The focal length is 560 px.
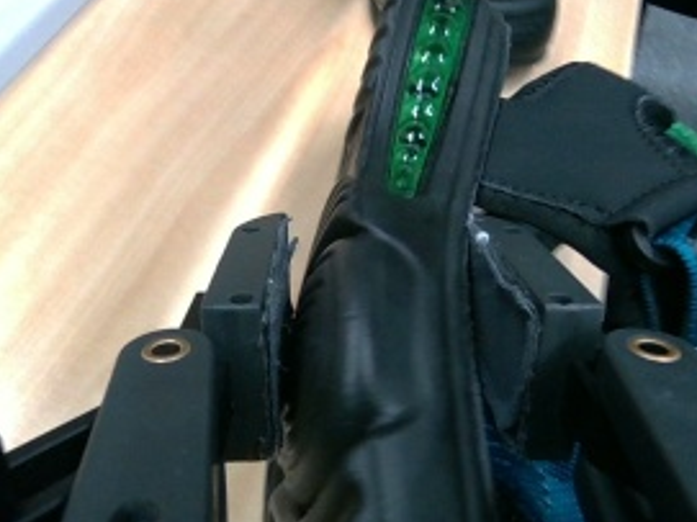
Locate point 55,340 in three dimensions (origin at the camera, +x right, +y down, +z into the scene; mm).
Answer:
(-80, 22, 149)

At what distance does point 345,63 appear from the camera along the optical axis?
0.732 ft

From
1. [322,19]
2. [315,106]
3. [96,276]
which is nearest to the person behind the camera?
[96,276]

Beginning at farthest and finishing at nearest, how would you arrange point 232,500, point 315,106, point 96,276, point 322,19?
point 322,19
point 315,106
point 96,276
point 232,500

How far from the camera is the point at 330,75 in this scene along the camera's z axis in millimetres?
218

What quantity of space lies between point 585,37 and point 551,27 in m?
0.052

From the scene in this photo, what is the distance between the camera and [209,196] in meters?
0.181

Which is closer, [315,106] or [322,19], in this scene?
[315,106]

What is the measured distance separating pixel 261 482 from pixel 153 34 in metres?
0.169

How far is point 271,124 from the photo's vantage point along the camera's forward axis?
7.92 inches

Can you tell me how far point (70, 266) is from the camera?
0.160 meters

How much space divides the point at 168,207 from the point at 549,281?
12.8cm

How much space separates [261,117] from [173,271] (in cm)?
6.9

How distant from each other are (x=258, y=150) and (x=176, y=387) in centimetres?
13.8

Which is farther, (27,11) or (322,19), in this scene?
(322,19)

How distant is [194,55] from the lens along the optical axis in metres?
0.212

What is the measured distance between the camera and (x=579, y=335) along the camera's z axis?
3.09 inches

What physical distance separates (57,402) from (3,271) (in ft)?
0.143

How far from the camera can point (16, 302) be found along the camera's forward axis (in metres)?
0.152

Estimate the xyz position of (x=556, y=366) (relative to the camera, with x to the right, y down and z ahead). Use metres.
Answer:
(0.029, 0.015, 0.079)

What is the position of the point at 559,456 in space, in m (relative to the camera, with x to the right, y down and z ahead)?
(0.031, 0.029, 0.082)

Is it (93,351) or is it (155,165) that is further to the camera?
(155,165)

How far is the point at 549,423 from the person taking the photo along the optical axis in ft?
0.265
